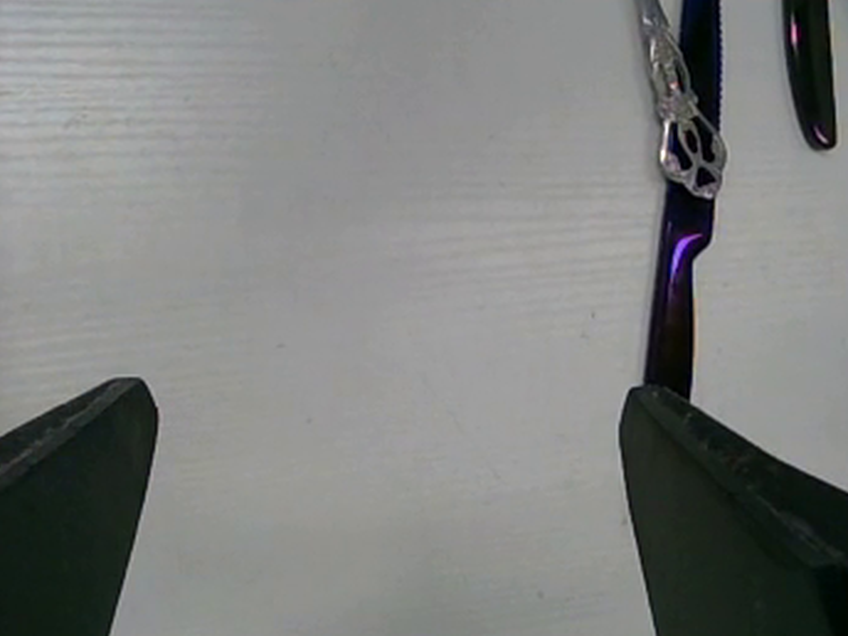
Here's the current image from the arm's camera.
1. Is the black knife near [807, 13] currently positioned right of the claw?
yep
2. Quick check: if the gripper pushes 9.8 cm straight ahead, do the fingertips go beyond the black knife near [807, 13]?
nope
